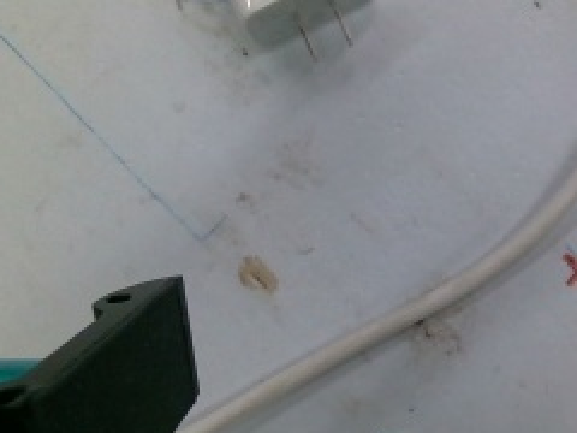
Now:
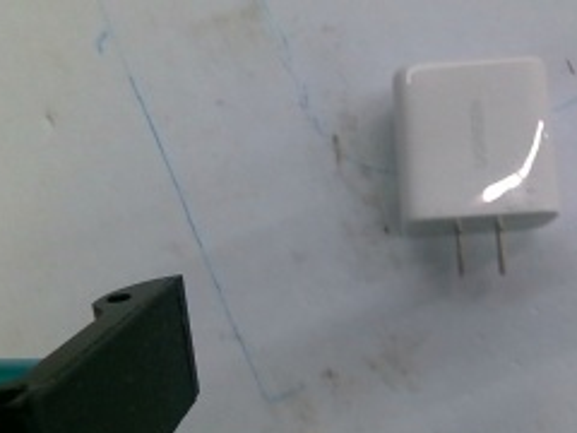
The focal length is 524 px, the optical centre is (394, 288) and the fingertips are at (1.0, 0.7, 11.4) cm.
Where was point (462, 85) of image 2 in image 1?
out of view
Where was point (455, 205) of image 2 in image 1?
out of view
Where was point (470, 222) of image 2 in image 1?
[305, 5]
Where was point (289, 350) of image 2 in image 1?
[202, 190]
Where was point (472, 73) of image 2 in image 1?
out of view
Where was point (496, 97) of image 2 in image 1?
out of view
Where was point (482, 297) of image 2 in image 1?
[349, 80]
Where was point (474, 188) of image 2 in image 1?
out of view
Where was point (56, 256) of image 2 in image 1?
out of view
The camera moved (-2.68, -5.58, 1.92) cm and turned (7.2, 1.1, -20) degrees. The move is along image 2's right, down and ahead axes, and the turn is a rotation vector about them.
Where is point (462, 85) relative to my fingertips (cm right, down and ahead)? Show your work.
Match in image 1: out of view, so can't triangulate
Estimated depth ≈ 15.5 cm
Right of the camera = (x - centre x) × depth / focal length = (462 - 394) × 15.5 / 524 = 2.0 cm
Down from the camera = (y - centre y) × depth / focal length = (85 - 288) × 15.5 / 524 = -6.0 cm
Offset = (right, down, depth) - fingertips = (2.0, -6.0, 15.5) - (1.0, 0.7, 11.4) = (1.0, -6.7, 4.1) cm
Would the fingertips close on that exact spot? no
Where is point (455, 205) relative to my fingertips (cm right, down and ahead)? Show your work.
Match in image 1: out of view, so can't triangulate
Estimated depth ≈ 15.1 cm
Right of the camera = (x - centre x) × depth / focal length = (455 - 394) × 15.1 / 524 = 1.8 cm
Down from the camera = (y - centre y) × depth / focal length = (205 - 288) × 15.1 / 524 = -2.4 cm
Offset = (right, down, depth) - fingertips = (1.8, -2.4, 15.1) - (1.0, 0.7, 11.4) = (0.8, -3.1, 3.7) cm
Would the fingertips close on that exact spot? no
